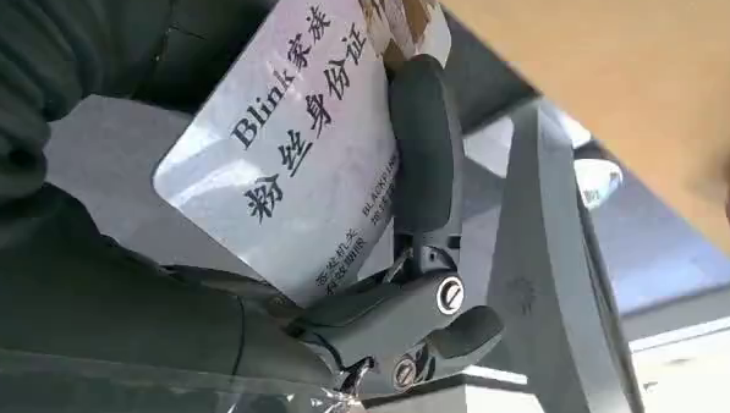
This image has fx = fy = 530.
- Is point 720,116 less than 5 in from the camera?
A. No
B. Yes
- A. No
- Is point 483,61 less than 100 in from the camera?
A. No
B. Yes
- B. Yes
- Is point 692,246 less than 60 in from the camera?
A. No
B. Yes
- A. No
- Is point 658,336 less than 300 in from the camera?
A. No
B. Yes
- B. Yes
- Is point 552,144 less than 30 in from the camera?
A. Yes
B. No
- B. No
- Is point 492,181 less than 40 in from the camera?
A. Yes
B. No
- B. No
